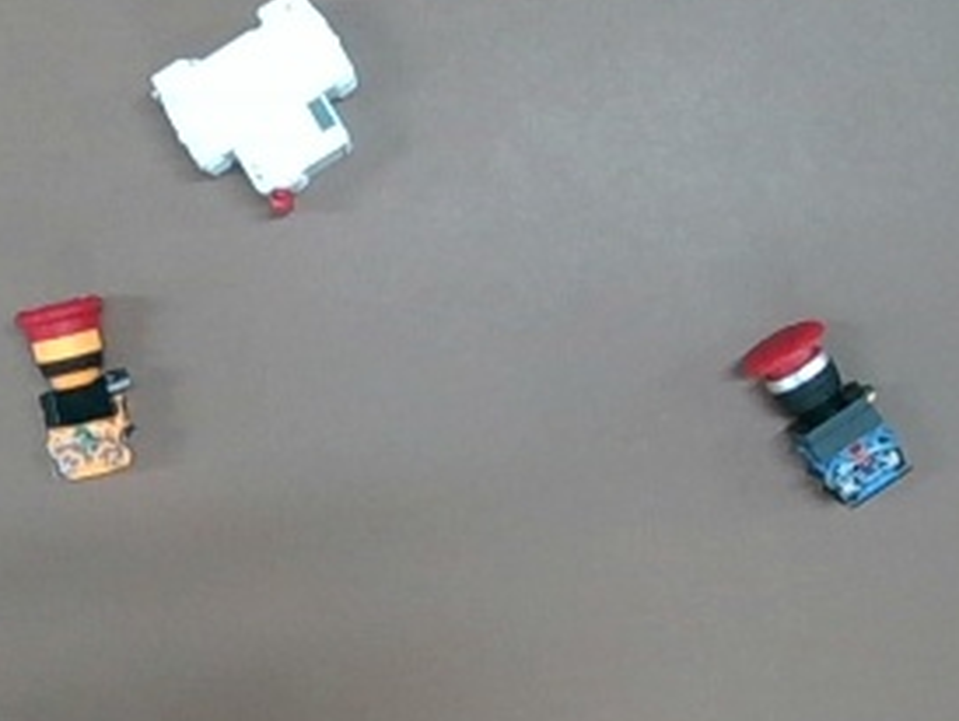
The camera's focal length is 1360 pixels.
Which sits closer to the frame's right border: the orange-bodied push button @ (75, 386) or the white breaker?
the white breaker
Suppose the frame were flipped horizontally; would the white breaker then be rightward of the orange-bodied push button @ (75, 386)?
no
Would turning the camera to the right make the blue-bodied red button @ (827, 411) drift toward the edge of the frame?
no
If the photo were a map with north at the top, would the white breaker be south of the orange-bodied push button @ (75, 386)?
no
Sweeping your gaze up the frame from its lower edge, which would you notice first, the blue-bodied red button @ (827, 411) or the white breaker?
the blue-bodied red button
